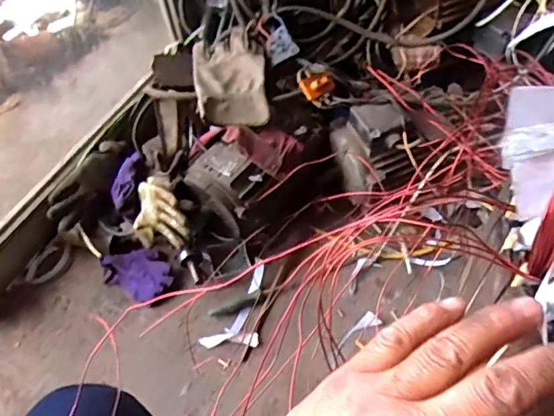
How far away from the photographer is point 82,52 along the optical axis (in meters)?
1.314

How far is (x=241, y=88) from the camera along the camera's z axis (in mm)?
874

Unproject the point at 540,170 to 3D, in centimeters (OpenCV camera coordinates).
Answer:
(12.8, -1.8, 24.4)

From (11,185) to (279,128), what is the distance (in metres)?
0.620

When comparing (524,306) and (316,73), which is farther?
(316,73)

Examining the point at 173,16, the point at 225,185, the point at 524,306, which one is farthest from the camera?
the point at 173,16

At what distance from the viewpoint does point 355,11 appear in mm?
1045

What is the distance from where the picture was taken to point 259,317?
0.896 m

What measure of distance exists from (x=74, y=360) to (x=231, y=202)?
40.5 cm

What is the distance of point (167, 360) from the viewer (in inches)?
34.72

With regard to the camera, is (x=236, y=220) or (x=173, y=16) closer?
(x=236, y=220)

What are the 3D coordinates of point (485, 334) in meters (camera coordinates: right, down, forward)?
(0.090, 0.054, 0.215)

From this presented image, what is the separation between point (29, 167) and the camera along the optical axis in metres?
1.106

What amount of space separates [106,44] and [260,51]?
22.37 inches

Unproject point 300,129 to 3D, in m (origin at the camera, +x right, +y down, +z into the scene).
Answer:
(0.042, -0.139, 0.892)

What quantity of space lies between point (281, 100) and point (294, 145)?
87 mm

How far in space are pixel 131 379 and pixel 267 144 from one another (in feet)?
1.543

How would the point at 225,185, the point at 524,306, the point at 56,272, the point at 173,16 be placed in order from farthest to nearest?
the point at 173,16, the point at 56,272, the point at 225,185, the point at 524,306

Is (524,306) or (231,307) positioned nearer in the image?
(524,306)

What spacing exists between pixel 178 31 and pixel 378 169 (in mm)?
538

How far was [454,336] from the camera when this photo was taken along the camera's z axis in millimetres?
218

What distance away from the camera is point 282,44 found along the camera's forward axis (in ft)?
3.083

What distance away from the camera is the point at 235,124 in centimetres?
83.6
